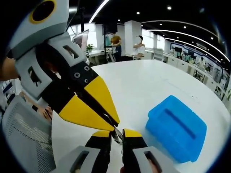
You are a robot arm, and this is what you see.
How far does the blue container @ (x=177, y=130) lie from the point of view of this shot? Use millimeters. approx. 143 mm
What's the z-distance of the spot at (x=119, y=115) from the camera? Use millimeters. approx. 209 mm
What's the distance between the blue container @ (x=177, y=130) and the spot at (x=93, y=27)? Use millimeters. approx. 4896 mm
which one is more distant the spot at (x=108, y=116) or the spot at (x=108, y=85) the spot at (x=108, y=85)
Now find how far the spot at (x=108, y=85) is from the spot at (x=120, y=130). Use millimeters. approx. 217 mm
